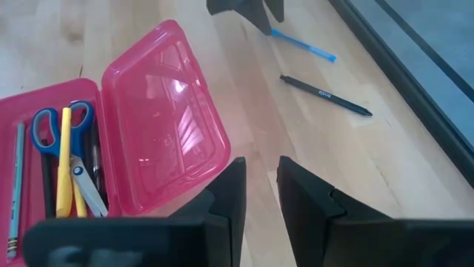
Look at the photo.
Input: If someone named the wrong side of the scissors near x=79, y=174 for the black pen near x=290, y=81 from the camera's view, which side would the error say: right or left?
[A] left [B] right
Output: [A]
Input: To keep the black pen near x=290, y=81 from colliding with the teal pencil near x=20, y=133, which sideways direction in the image should it not be moved, right or left?
[A] left [B] right
Output: [A]
Input: To push the teal pencil near x=20, y=133 off the farther of the photo's left and right edges, which side of it do I poke, right or left?
[A] right [B] left
Output: [B]
Input: If you cropped rows off the bottom of the photo one at a time, which of the black pen near x=290, y=81 or the teal pencil near x=20, y=133 would disappear first?
[A] the teal pencil [B] the black pen
Output: [A]
Input: Tearing strips off a print of this image starting at its top, which of the black pen near x=290, y=81 or the teal pencil near x=20, y=133 is torn away first?
[A] the black pen [B] the teal pencil
Output: [A]
